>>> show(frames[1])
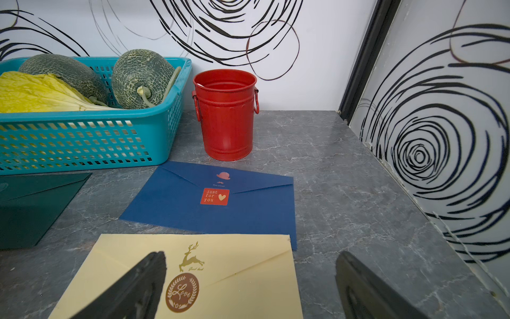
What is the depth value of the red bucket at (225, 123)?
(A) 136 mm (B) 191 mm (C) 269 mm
C
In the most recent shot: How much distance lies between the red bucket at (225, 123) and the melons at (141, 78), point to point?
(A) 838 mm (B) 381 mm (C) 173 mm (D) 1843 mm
C
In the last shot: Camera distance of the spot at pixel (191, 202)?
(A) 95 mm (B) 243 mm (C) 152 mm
B
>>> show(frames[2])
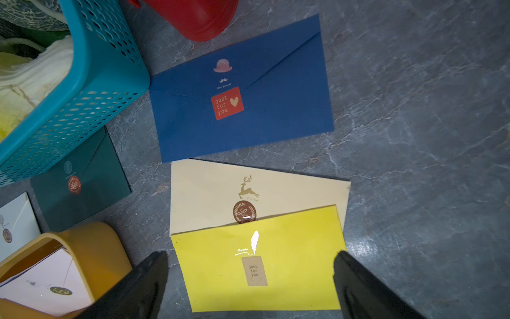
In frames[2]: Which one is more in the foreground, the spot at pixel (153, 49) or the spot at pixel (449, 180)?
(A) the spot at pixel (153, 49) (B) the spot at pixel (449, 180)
B
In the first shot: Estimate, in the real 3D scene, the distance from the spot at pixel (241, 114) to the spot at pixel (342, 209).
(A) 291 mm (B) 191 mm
B
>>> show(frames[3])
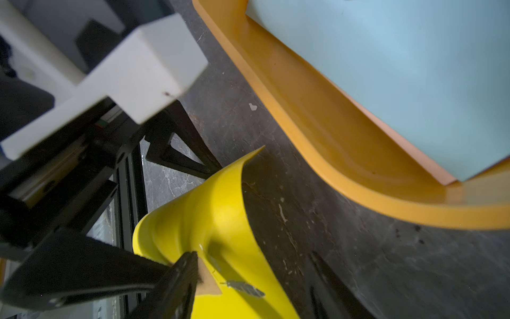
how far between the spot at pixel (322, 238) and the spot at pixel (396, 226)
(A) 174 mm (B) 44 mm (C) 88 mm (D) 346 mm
B
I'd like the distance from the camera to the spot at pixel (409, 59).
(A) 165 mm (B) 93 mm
B
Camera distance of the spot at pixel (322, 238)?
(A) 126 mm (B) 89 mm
A
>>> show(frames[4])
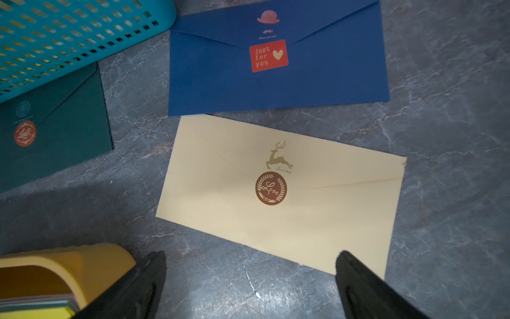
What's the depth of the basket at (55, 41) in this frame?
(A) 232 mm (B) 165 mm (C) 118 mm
B
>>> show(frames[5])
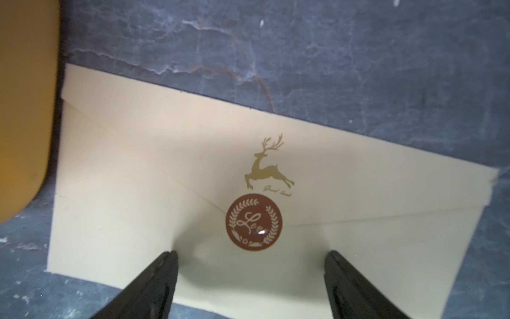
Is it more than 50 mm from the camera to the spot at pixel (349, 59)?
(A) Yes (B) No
A
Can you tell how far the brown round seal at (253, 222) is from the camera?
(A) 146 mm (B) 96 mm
B
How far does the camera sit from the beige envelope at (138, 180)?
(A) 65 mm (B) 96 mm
B
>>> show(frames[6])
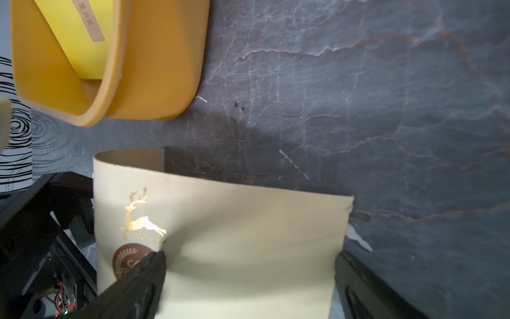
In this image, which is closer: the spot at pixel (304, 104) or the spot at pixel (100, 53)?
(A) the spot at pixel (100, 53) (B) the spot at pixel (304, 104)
B
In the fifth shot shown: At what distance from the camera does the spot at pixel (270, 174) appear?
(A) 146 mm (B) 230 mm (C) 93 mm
C
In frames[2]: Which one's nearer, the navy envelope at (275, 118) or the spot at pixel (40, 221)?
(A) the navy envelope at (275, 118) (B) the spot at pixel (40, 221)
A
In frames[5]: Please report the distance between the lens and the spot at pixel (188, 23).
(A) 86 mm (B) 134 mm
A
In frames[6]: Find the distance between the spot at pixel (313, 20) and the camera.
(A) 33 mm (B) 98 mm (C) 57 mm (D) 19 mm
B
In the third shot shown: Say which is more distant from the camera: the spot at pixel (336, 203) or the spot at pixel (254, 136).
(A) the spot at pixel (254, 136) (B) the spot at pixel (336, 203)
A
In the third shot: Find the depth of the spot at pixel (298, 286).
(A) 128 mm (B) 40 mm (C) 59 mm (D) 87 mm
A
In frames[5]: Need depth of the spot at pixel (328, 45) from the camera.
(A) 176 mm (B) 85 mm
B
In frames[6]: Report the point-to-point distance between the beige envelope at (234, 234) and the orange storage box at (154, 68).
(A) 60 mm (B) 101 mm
B
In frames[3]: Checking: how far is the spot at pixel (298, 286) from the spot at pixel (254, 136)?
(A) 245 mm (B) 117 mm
B
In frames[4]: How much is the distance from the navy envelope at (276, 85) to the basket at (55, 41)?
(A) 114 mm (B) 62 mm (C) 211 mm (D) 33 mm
C
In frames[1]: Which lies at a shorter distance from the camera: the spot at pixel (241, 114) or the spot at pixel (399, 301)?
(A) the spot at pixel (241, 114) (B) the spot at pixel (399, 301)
B
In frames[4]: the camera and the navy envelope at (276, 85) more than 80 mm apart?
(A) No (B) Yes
B
